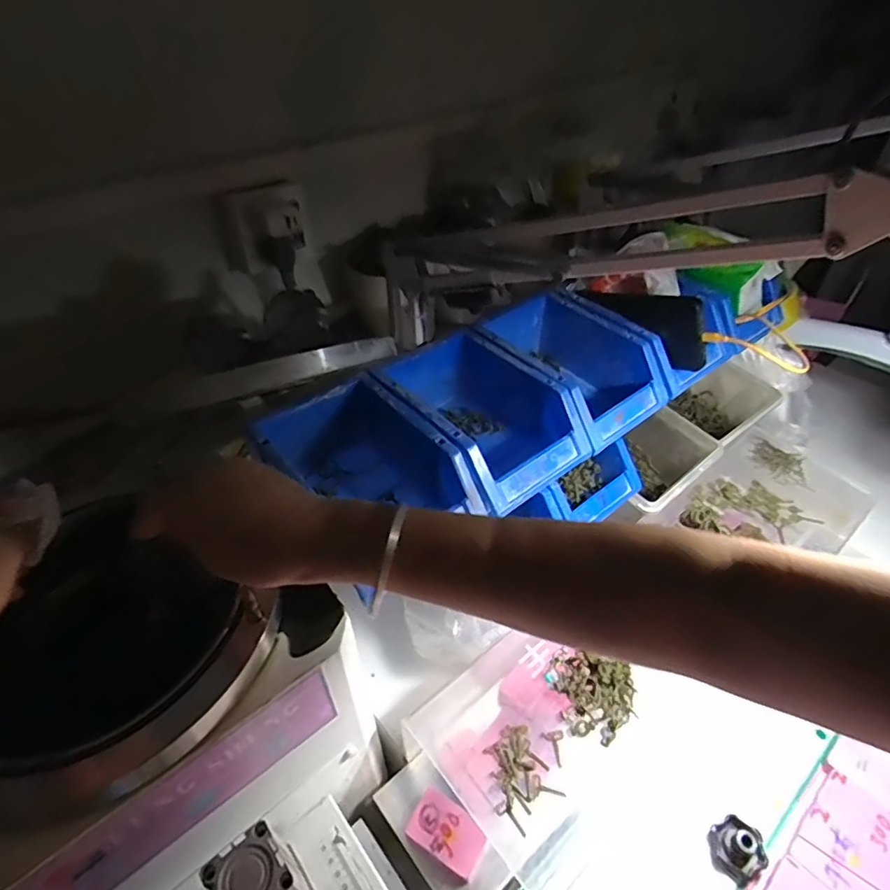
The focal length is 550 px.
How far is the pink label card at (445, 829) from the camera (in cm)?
49.5
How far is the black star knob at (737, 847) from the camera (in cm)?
47.8
